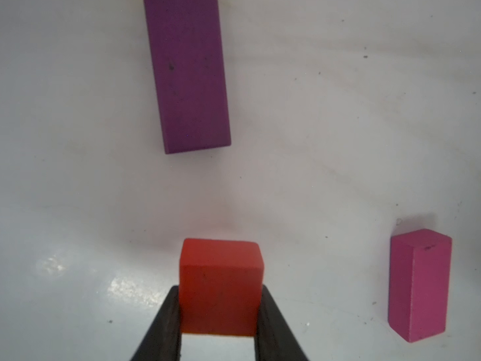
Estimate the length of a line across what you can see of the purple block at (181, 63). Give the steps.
Physical size ≈ 2.8 cm
Edges: (153, 67), (223, 59)
Apparent size = sqrt((223 - 153)^2 + (67 - 59)^2) = 70 px
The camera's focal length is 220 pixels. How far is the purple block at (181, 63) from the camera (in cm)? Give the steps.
Distance = focal length * physical size / apparent size = 220 * 2.8 / 70 = 8.8 cm
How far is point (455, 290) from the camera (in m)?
0.156
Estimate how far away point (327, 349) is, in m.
0.140
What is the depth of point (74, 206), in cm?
10.0
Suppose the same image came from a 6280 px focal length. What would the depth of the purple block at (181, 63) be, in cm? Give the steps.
Distance = focal length * physical size / apparent size = 6280 * 2.8 / 70 = 251.2 cm
